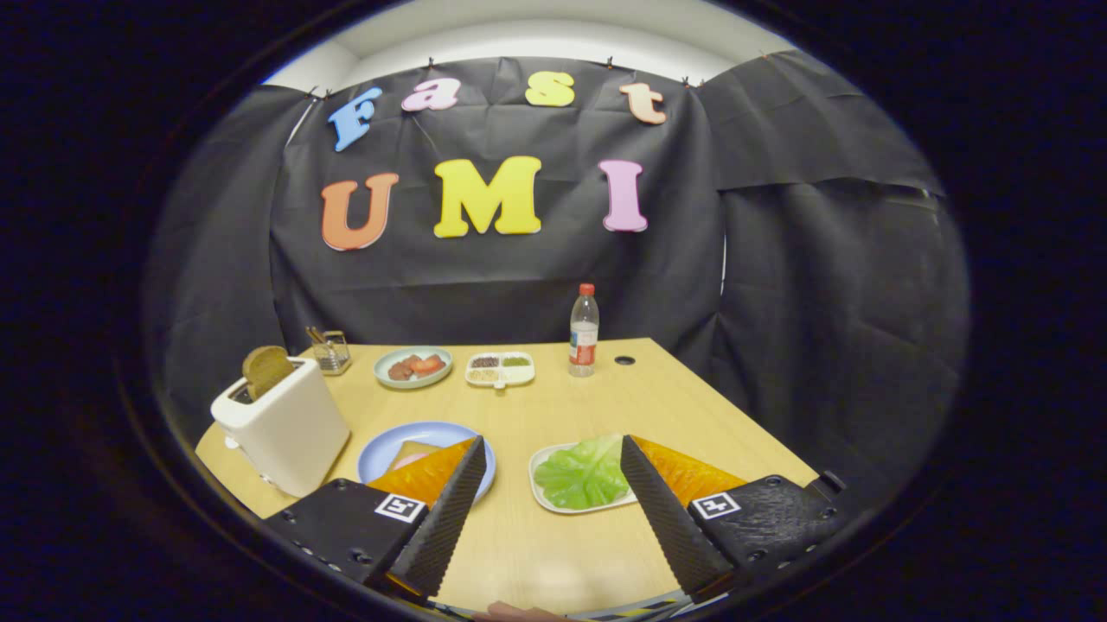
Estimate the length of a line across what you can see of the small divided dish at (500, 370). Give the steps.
True size ≈ 15.9 cm
Edge pixels: (465, 372), (533, 368)
Size in the image = sqrt((533 - 465)^2 + (372 - 368)^2) = 68 px
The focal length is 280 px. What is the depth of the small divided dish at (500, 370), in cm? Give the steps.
Distance = focal length * true size / size in the image = 280 * 15.9 / 68 = 65.5 cm
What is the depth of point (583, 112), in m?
0.748
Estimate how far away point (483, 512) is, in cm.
23.9
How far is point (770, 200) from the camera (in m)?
0.641
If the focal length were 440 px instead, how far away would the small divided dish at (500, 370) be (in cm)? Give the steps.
Distance = focal length * true size / size in the image = 440 * 15.9 / 68 = 102.9 cm
